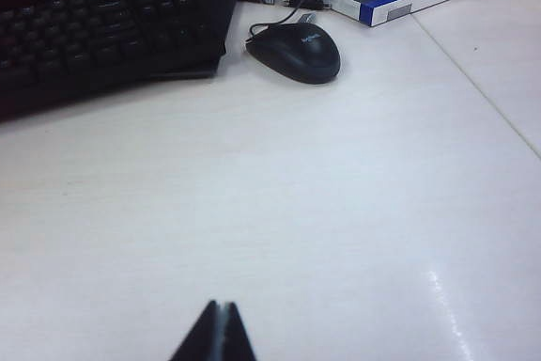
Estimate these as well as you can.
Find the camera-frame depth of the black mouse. 391 mm
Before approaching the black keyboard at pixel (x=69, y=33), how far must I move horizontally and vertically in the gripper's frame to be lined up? 177 mm to the left, then 31 mm down
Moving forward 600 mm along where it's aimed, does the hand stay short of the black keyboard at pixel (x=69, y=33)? no
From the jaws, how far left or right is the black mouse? 38 mm to the right
